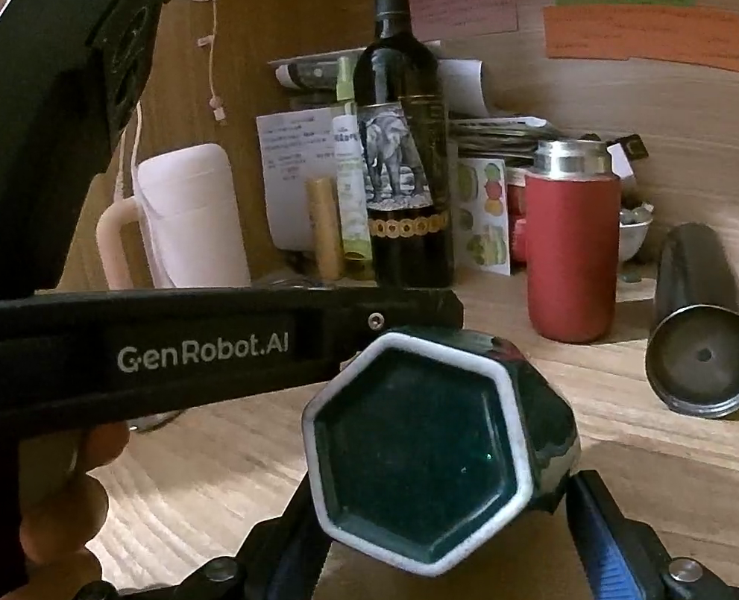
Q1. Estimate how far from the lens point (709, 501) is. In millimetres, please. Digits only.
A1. 136

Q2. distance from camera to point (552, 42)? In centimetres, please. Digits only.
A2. 40.7

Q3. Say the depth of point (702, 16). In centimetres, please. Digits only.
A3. 29.6

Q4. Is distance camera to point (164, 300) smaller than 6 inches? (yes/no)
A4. yes

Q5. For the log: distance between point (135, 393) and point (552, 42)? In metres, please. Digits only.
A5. 0.501

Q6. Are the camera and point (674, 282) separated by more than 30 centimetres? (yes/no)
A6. no

